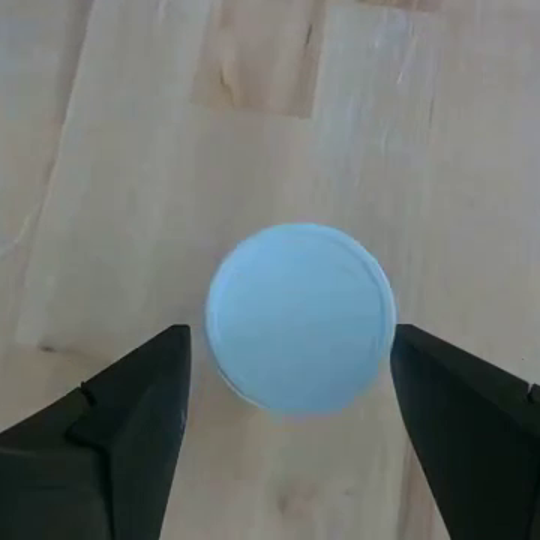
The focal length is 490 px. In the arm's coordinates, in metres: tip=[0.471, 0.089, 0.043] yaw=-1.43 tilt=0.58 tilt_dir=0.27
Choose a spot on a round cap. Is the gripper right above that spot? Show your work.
Round cap: pixel (299, 317)
Spot straight below the gripper: (302, 349)
Offset right in the picture ≈ 0.000 m
Offset up in the picture ≈ 0.005 m
Picture right, in the arm's axes = (cos(yaw), sin(yaw)) = (cos(-1.43), sin(-1.43)) = (0.140, -0.990)
Picture up, in the arm's axes = (-sin(yaw), cos(yaw)) = (0.990, 0.140)
Move = offset right × picture right + offset up × picture up = 0.000 × (0.140, -0.990) + 0.005 × (0.990, 0.140) = (0.005, 0.001) m
Goal = tip + move = (0.471, 0.089) + (0.005, 0.001) = (0.476, 0.090) m
Length of the move = √(0.005² + 0.001²) = 0.005 m
Lined up (within 0.02 m)? 0.005 < 0.02, so yes
